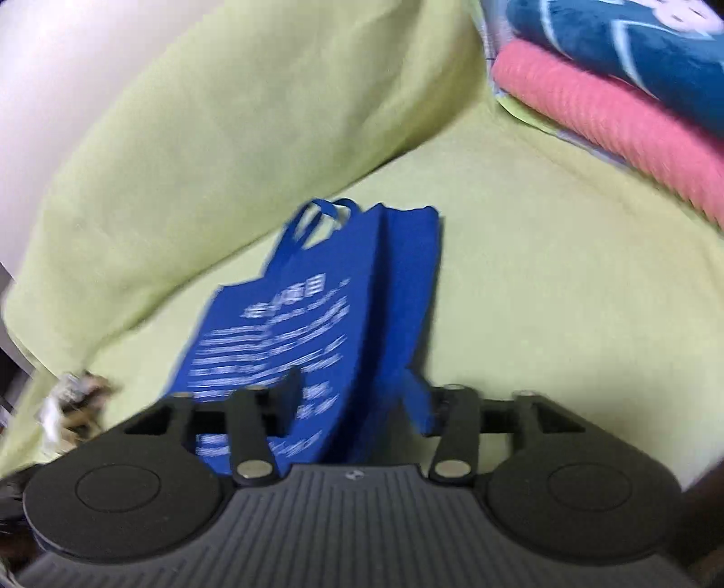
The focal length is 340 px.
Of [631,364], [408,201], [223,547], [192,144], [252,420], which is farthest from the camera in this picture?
[192,144]

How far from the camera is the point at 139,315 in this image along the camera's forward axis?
28.86 inches

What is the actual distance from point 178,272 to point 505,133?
2.254 feet

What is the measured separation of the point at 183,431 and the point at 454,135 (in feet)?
1.731

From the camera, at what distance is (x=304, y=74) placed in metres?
0.440

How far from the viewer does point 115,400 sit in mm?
528

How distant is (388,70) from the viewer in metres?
0.443

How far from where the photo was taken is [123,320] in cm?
73.6

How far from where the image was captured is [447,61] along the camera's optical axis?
432 millimetres

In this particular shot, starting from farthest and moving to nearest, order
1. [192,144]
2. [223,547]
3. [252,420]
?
[192,144], [252,420], [223,547]

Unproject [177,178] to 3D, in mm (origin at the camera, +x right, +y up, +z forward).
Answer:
(-330, 207, 531)

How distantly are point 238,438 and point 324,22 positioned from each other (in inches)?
21.59

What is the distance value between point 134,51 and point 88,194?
0.326 metres

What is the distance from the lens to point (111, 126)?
0.465m

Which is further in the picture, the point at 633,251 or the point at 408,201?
the point at 408,201

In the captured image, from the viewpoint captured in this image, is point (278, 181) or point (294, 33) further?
point (278, 181)

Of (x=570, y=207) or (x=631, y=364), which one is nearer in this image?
(x=631, y=364)

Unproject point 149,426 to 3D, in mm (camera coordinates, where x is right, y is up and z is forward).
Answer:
(-49, -32, 64)

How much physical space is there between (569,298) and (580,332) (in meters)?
0.027

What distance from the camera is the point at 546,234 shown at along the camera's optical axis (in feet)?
0.749

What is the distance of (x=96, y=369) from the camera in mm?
730

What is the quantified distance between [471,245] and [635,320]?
0.153 meters

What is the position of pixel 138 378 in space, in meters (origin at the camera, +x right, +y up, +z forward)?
(-0.405, -0.164, 0.511)
